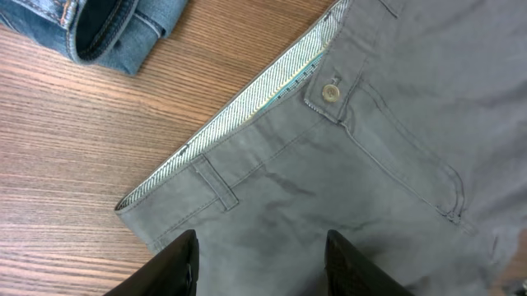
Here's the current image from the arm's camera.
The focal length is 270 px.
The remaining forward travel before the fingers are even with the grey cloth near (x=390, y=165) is 156 millimeters.
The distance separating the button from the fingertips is 169 millimeters.
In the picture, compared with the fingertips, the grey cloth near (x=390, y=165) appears higher.
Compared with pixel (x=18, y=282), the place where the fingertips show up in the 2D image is higher.
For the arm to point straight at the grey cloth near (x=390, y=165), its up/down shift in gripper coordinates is 58 millimeters down.
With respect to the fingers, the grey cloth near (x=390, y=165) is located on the right.
